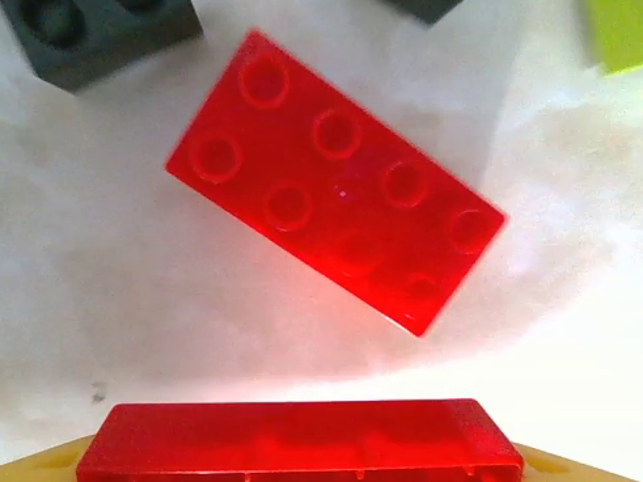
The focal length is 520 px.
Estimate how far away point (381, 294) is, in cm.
10.4
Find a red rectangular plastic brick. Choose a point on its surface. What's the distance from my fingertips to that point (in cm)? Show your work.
Where the fingertips would meet: pixel (300, 467), depth ≈ 9.4 cm
Red rectangular plastic brick: pixel (280, 149), depth ≈ 9.8 cm
Ahead = object depth − fingertip depth = 9.8 − 9.4 = 0.4 cm
Right of the fingertips ≈ -0.4 cm
Down from the fingertips ≈ -5.9 cm
Straight-line distance = √(ahead² + right² + down²) = √(0.4² + (-0.4)² + (-5.9)²) = 5.9 cm
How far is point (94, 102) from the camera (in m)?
0.113
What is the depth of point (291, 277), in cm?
12.4
